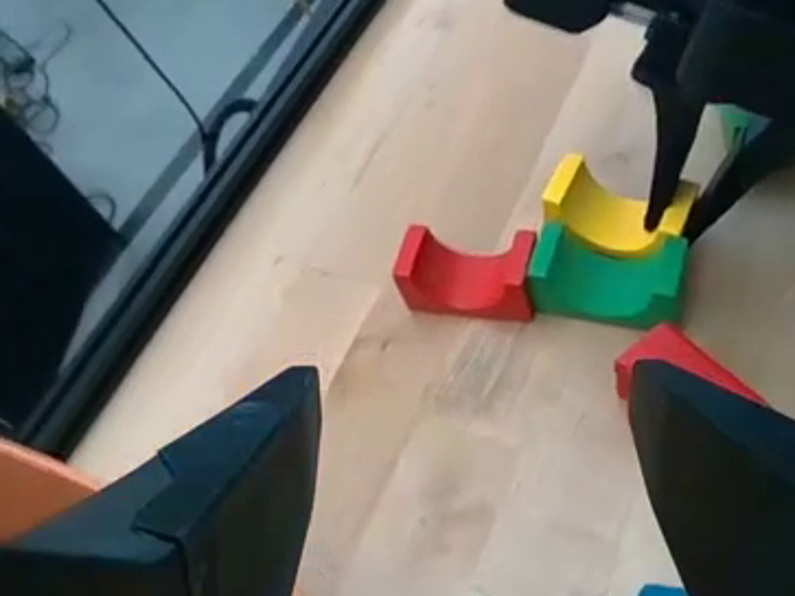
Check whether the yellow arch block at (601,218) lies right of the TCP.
Yep.

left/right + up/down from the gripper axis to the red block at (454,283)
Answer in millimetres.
right by 12, down by 57

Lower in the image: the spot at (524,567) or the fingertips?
The spot at (524,567).

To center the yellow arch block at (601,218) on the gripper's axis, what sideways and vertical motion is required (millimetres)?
right by 77, down by 25

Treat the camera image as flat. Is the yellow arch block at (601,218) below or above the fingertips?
Above.

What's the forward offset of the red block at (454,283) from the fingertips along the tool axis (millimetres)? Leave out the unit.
211

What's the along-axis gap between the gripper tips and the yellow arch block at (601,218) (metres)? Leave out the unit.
0.212

